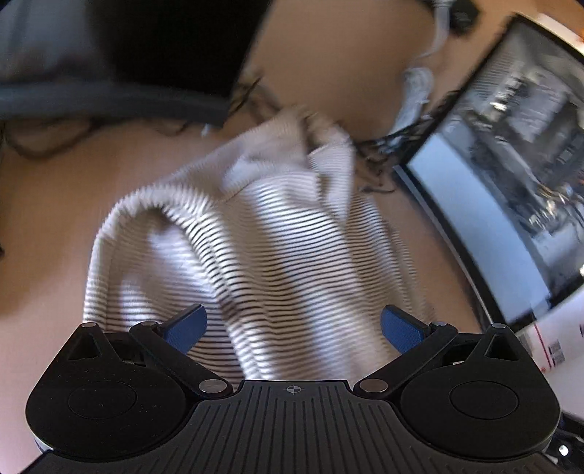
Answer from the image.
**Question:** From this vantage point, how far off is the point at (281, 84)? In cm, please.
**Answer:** Maybe 33.1cm.

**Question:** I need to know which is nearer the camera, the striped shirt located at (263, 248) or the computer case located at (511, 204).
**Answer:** That would be the striped shirt.

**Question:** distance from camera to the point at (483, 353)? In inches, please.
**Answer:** 2.6in from the camera.

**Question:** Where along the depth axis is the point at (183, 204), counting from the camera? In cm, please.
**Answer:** About 17.1cm from the camera.

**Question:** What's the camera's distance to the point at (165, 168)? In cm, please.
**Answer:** 23.2cm from the camera.

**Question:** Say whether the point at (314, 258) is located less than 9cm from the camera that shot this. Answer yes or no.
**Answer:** No.

